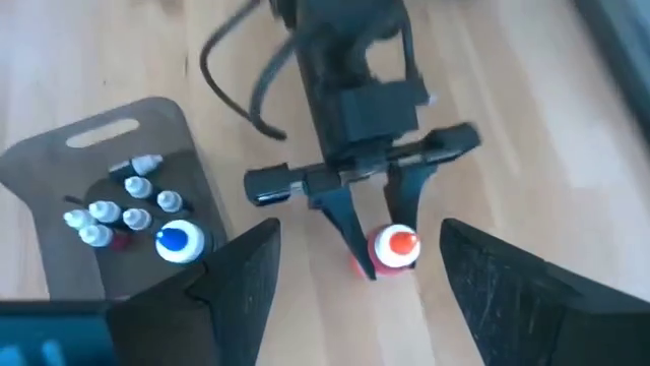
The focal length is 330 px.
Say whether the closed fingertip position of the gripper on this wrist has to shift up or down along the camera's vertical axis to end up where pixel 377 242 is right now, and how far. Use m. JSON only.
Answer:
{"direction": "down", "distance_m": 0.023}

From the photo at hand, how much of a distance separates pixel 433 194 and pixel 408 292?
10.2cm

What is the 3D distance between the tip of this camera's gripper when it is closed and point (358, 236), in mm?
146

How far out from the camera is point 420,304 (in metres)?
0.308

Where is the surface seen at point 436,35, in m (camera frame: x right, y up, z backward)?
(0.139, 0.185, -0.413)

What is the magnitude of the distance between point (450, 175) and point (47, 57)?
1.514ft

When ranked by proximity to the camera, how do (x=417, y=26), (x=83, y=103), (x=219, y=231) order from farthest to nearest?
(x=417, y=26), (x=83, y=103), (x=219, y=231)

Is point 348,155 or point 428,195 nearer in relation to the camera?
point 348,155

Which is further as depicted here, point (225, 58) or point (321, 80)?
point (225, 58)

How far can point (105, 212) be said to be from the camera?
0.272 metres

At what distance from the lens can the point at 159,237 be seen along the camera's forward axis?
20.8 cm

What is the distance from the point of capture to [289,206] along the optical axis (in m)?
0.330

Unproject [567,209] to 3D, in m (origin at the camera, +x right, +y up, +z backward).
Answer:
(0.256, -0.027, -0.348)

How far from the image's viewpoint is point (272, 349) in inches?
11.36

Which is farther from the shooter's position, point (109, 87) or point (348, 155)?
point (109, 87)

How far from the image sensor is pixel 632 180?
1.197 ft

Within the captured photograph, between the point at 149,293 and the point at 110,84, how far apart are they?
0.381m

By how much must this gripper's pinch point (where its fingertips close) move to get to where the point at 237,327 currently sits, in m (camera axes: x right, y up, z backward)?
(-0.031, -0.015, 0.031)

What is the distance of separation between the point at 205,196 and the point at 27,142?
140 millimetres

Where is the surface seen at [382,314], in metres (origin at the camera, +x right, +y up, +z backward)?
(0.053, -0.119, -0.303)

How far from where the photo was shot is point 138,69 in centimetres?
36.9

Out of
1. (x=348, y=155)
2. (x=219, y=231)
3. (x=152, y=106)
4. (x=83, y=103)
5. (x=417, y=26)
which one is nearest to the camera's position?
(x=348, y=155)

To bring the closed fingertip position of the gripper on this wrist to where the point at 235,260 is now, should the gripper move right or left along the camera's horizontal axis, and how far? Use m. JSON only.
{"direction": "left", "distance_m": 0.031}

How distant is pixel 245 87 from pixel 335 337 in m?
0.271

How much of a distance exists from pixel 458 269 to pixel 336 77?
172mm

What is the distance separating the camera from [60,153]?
0.894ft

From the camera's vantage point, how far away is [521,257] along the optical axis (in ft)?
0.254
